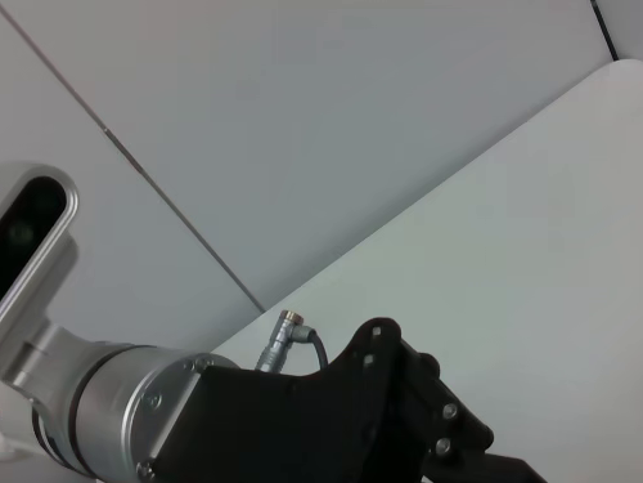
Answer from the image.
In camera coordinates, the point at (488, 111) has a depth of 71.2cm.
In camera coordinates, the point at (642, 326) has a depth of 46.8cm.
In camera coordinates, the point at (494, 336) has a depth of 52.8cm.
